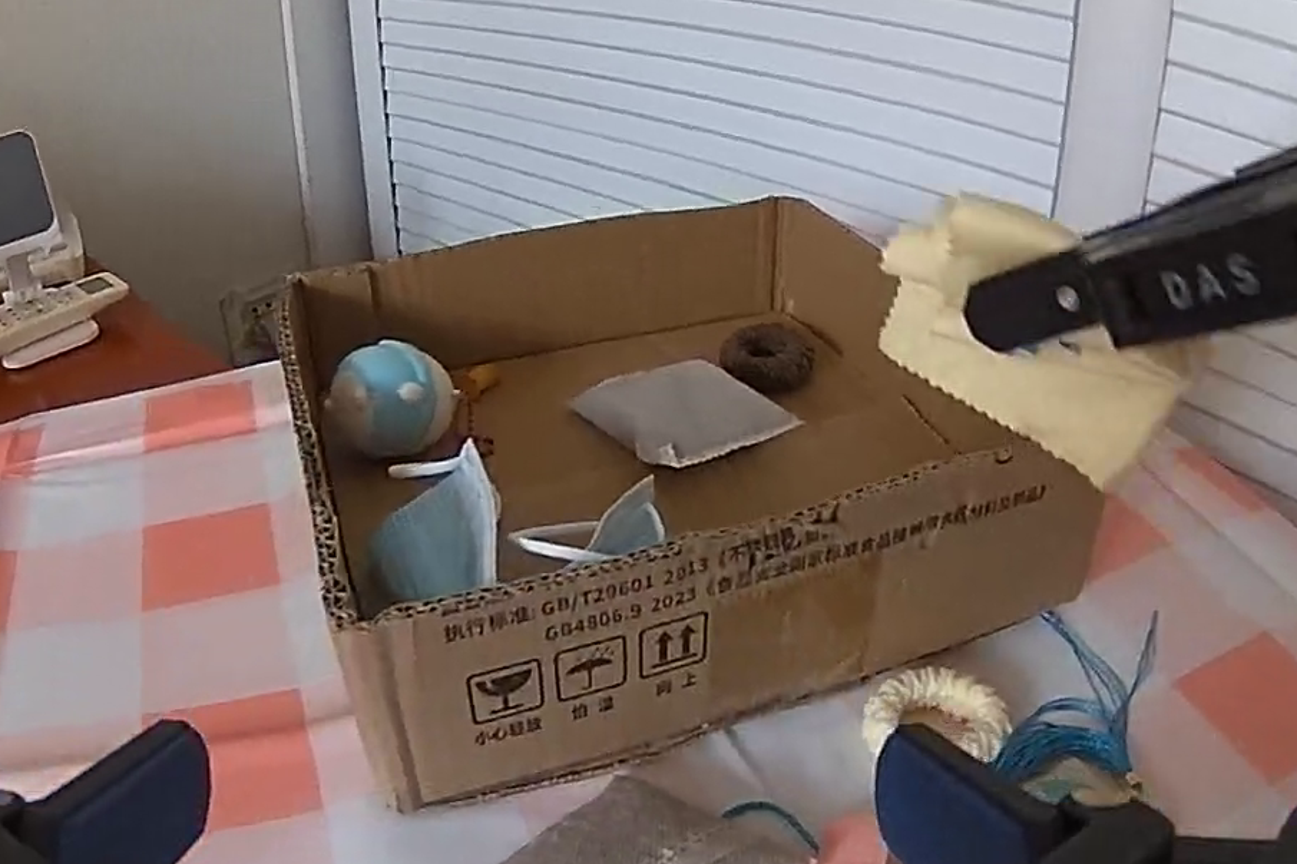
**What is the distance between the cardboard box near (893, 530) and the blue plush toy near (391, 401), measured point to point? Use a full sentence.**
The real-world distance between the cardboard box near (893, 530) and the blue plush toy near (391, 401) is approximately 19.7cm.

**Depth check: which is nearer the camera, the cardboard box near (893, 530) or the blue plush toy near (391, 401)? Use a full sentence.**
Comparing the cardboard box near (893, 530) with the blue plush toy near (391, 401), the nearer to the camera is the cardboard box.

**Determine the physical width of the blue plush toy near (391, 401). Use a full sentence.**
For the blue plush toy near (391, 401), the width is 4.8cm.

